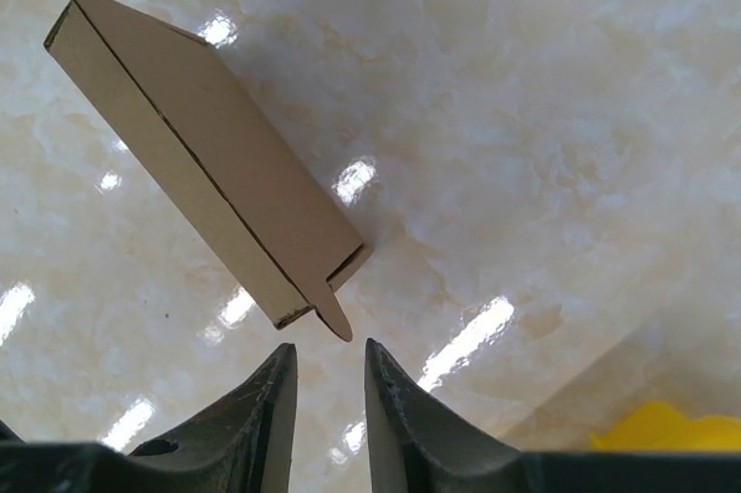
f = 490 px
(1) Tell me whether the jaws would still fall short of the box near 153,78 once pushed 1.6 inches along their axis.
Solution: Yes
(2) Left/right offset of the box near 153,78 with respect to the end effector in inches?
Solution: Left: 2.4 inches
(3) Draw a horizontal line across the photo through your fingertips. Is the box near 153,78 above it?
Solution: Yes
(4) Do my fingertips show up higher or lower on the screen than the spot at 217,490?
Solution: Higher
